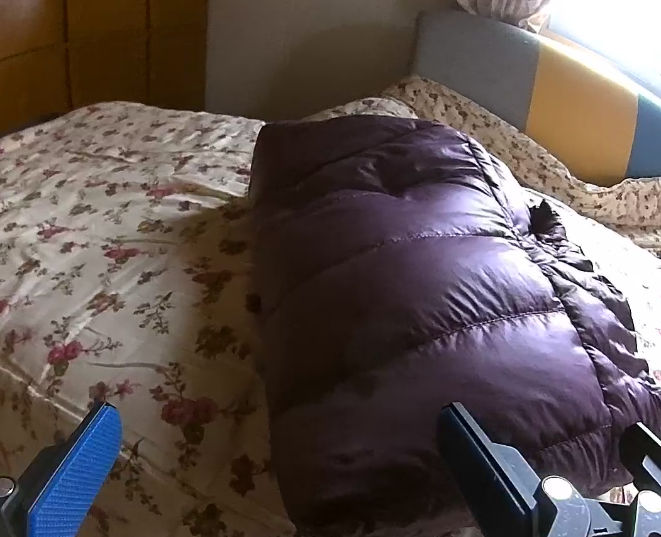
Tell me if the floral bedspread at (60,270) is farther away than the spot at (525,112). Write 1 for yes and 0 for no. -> 0
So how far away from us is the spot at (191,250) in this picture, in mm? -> 321 mm.
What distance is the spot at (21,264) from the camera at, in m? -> 0.265 m.
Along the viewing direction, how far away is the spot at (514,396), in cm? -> 12.6 cm.
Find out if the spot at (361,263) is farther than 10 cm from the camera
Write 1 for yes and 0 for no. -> 1
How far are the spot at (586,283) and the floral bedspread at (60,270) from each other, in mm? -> 383 mm.
